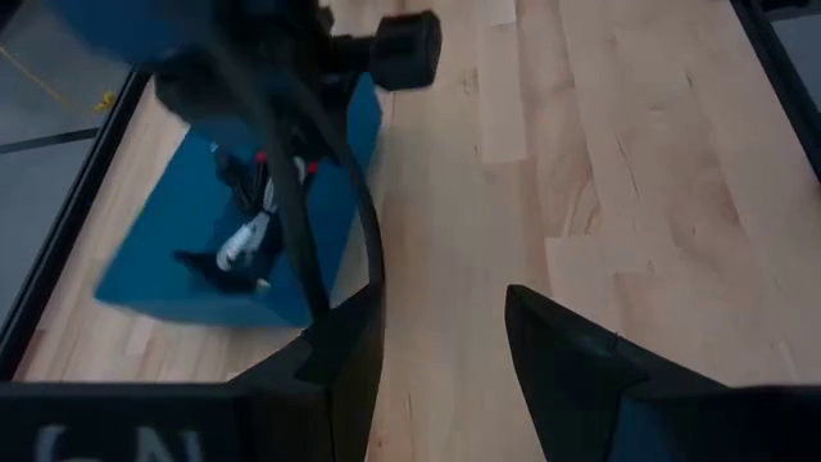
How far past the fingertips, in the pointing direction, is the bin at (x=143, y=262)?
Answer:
22.6 cm
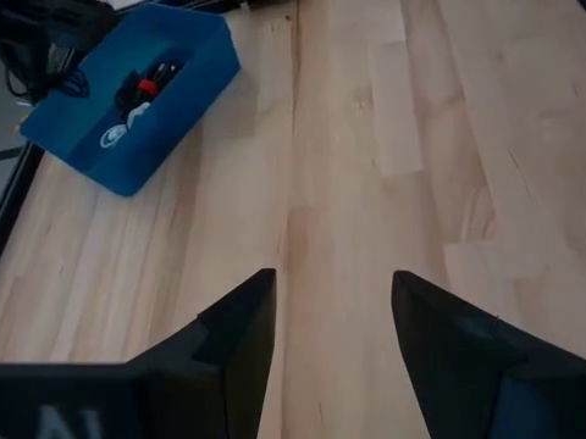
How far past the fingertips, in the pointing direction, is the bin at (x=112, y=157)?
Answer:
33.7 cm
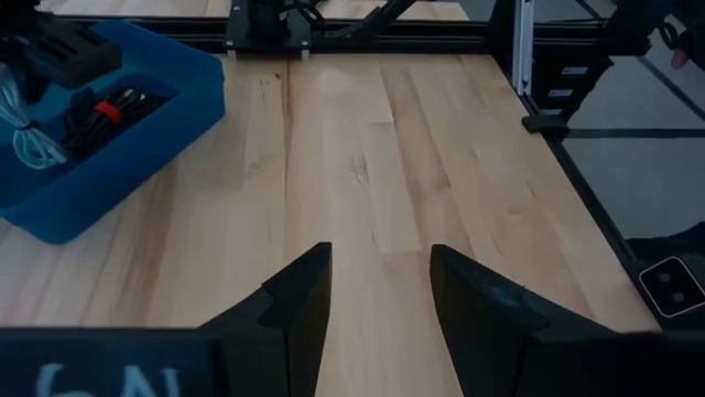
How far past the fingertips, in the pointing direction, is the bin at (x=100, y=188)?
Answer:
22.2 cm
